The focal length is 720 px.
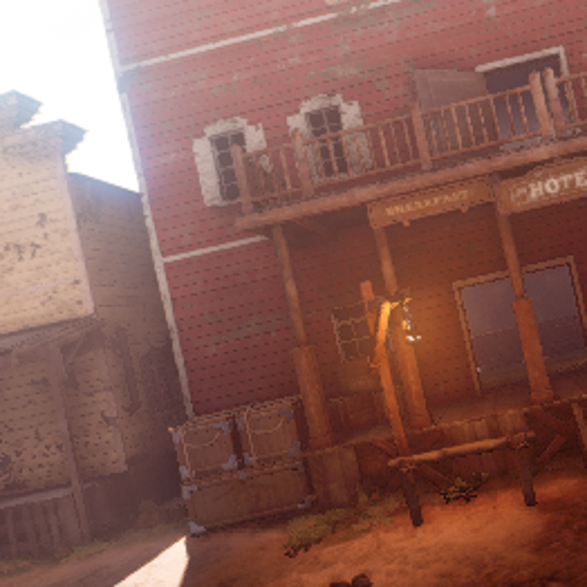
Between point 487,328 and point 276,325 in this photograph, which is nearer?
point 276,325

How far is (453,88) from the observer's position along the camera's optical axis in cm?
1330

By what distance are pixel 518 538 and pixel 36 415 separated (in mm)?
11451

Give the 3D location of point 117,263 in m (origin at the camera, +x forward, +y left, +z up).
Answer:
(17.24, 3.68, 0.63)

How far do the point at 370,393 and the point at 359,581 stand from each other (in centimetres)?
617

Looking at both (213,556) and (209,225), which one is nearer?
(213,556)

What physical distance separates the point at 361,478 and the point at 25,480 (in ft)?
26.3

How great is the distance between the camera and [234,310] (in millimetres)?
15126

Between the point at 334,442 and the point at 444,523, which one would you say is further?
the point at 334,442

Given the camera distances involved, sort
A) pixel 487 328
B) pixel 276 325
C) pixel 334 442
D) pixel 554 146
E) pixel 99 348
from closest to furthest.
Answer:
pixel 554 146, pixel 334 442, pixel 276 325, pixel 99 348, pixel 487 328

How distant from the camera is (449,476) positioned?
11.1 m

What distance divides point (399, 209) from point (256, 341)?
5161 mm

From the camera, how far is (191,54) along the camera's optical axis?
15.5 m

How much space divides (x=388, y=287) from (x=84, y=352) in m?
7.31

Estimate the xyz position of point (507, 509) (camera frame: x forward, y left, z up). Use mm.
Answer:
(8763, -2754, -2792)

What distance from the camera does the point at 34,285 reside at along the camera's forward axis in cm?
1626

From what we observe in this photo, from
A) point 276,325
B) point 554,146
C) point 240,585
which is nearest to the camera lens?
point 240,585

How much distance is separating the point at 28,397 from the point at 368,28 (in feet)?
33.6

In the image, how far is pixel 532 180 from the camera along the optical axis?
10.3m

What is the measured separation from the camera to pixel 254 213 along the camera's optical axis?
37.9 ft

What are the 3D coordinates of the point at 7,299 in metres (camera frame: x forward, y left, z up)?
(16.43, 5.61, -0.16)

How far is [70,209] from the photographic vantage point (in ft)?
52.7

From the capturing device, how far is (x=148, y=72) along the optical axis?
1580 cm
